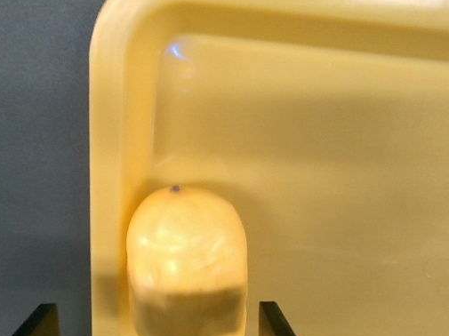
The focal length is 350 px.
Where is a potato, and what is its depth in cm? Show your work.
Position in the image: (186, 276)
Edge pixels: (127, 276), (247, 276)
Size in the image = 247 - 127 = 120 px
Actual size ≈ 5.5 cm
Distance = focal length * actual size / size in the image = 350 * 5.5 / 120 = 16.0 cm
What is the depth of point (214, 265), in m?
0.15
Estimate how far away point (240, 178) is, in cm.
17.8
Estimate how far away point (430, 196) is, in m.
0.18
